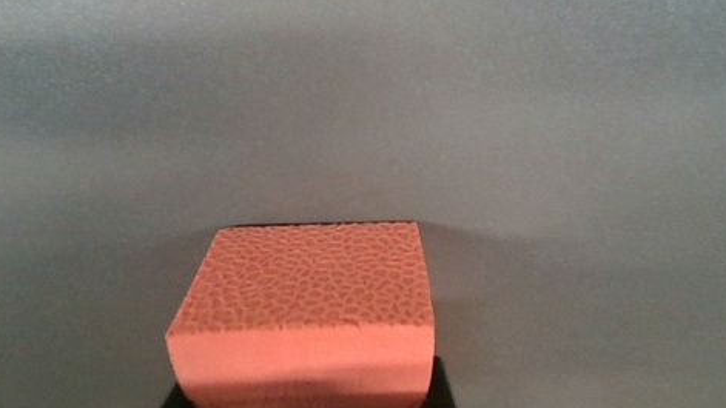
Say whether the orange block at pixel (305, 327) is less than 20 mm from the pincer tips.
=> no
